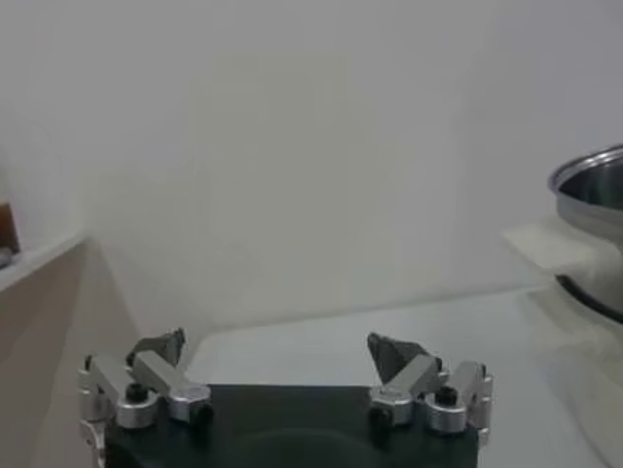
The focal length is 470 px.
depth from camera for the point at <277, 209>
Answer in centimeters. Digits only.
66.6
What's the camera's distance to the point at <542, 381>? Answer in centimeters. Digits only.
48.4
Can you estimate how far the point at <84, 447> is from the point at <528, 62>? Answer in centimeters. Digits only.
92.7
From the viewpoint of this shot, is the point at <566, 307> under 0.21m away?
no
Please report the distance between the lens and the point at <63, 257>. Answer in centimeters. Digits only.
71.2
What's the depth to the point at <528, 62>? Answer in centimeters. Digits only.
60.0
